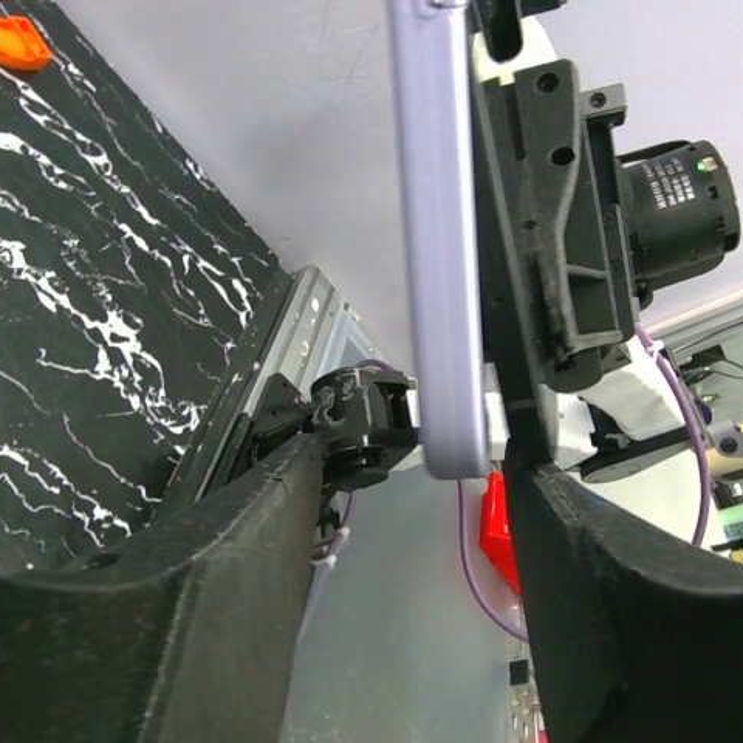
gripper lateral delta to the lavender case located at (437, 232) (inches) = right: 0.2
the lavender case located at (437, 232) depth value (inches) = 4.0
